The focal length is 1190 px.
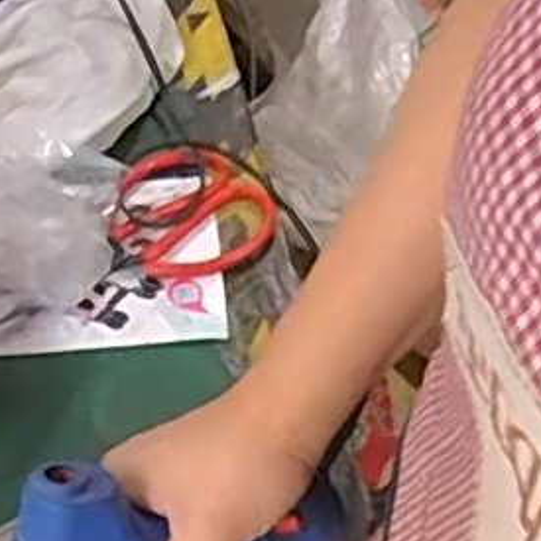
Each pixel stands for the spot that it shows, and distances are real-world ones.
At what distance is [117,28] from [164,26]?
0.041m

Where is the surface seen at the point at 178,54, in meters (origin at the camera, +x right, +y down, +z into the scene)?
(-0.067, -0.156, 0.866)

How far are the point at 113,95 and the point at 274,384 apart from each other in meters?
0.400

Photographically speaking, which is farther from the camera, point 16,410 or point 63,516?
point 16,410

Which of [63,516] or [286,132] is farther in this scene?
[286,132]

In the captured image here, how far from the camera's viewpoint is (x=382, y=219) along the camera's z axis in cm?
43.3

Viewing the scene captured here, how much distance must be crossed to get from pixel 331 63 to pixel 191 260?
356 mm

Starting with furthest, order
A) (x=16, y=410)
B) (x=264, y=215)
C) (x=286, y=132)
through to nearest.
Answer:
1. (x=286, y=132)
2. (x=264, y=215)
3. (x=16, y=410)

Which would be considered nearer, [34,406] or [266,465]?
[266,465]

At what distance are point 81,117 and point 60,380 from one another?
19.3 cm

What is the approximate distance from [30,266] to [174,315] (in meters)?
0.090

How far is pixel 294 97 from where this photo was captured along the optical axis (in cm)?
104.2

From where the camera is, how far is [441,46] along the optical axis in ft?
1.388

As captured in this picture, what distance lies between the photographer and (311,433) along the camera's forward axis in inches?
17.76

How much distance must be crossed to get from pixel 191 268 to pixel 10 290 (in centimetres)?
11.1

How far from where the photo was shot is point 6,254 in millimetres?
697

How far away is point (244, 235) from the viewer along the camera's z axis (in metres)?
0.758

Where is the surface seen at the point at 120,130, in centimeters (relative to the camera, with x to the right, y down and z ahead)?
(-10.1, -9.4, 80.3)

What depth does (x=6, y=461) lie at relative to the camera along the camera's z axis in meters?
0.644

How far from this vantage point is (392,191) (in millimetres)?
431

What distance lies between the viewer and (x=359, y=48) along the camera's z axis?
41.58 inches

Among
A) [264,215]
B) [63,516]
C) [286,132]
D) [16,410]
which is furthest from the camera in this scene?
[286,132]

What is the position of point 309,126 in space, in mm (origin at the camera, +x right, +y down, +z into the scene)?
(34, -125, 1049)
